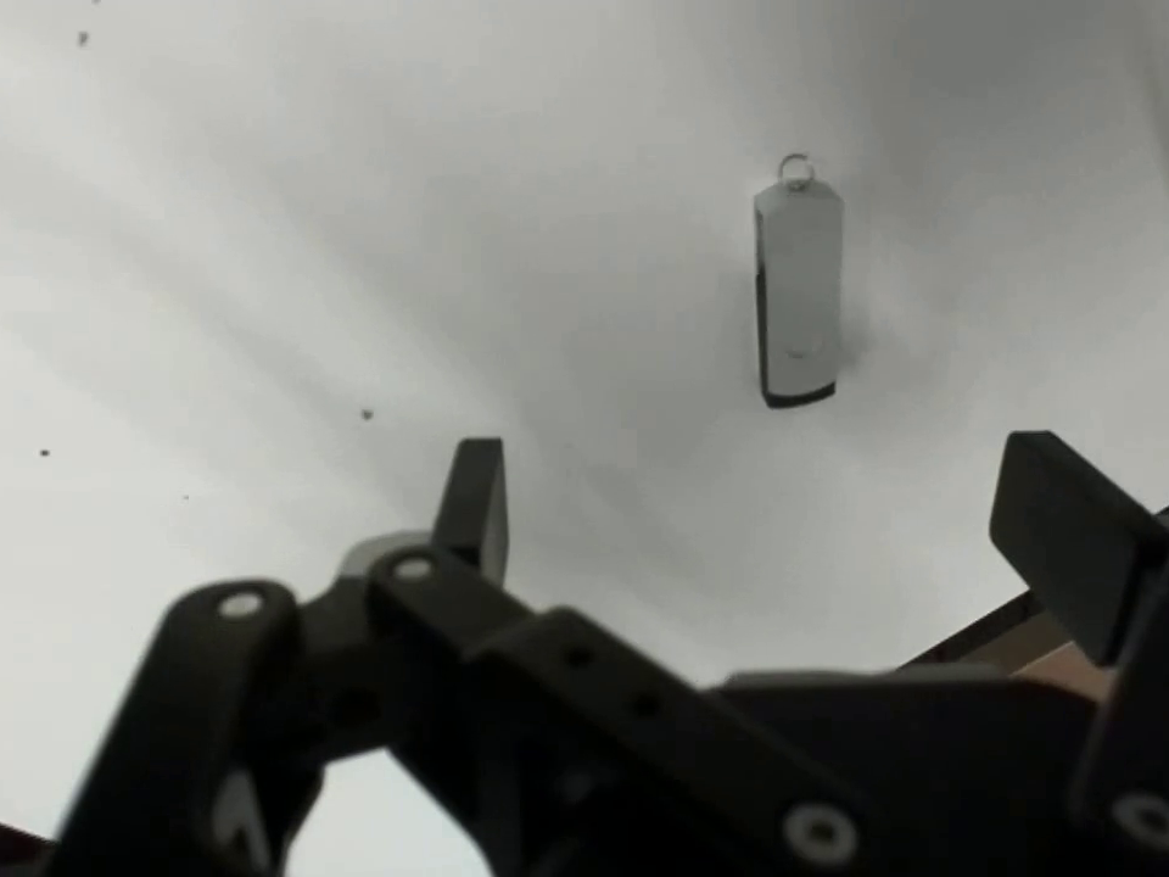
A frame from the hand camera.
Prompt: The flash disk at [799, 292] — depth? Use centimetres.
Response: 21.6

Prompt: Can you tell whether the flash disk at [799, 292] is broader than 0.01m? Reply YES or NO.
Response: YES

